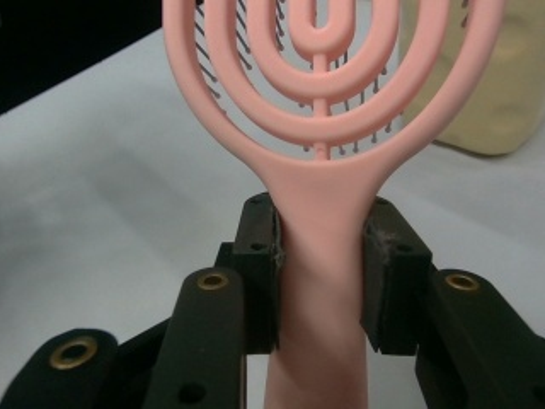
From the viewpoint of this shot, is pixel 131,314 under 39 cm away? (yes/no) yes
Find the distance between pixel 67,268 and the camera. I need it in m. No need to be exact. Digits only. 0.25
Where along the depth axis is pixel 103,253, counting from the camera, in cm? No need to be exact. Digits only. 25
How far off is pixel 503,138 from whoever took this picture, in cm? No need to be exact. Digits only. 21
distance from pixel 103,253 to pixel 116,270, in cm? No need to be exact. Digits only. 2
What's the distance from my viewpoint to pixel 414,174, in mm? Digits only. 237
